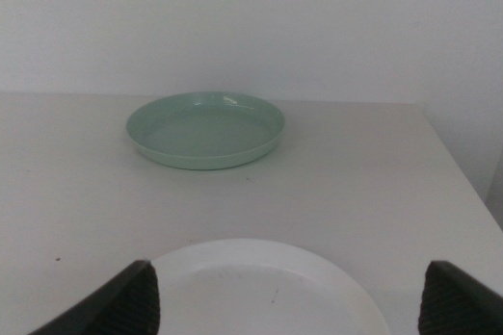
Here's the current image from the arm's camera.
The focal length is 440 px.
[request] How far forward must the end effector still travel before its fingertips draw level with the white bowl seen at x=270, y=295? Measure in millimeters. Return JSON.
[reply] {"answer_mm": 169}
[request] so is the green bowl seen at x=205, y=129 left of the tool tip or what
Return JSON.
[reply] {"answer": true}
[request] Teleop check — nudging the hand 1000 mm forward, would it still be short of the green bowl seen at x=205, y=129? Return JSON.
[reply] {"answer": false}
[request] How far apart sideways are the gripper tips and the white bowl seen at x=270, y=295, and in what direction? Measure in millimeters. Return JSON. Positive means left.
[reply] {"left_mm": 7}
[request] Up or down, going by the wrist camera, to point the end effector at the white bowl seen at x=270, y=295? Return JSON.
[reply] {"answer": "down"}
